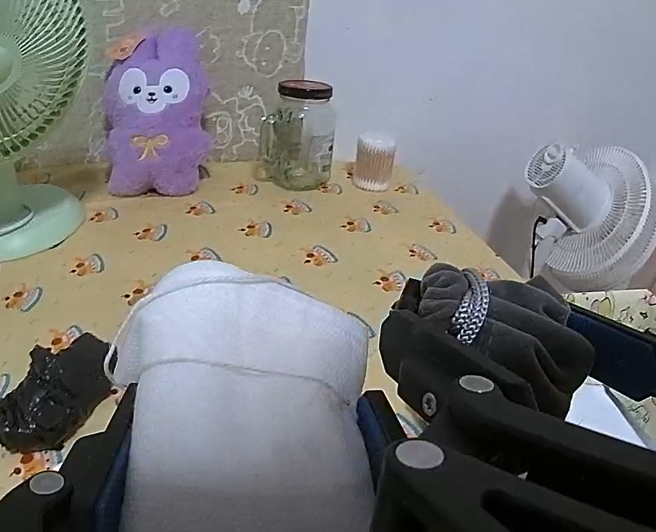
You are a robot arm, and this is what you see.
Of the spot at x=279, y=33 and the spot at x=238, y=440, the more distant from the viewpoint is the spot at x=279, y=33.
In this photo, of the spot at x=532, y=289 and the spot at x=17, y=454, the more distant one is the spot at x=17, y=454.
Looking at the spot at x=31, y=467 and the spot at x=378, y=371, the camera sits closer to the spot at x=31, y=467.
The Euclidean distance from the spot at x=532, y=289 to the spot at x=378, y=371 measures 23.0 centimetres.
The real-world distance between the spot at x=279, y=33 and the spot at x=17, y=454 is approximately 60.7 centimetres.
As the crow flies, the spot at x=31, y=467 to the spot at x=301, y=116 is 49.2 centimetres.
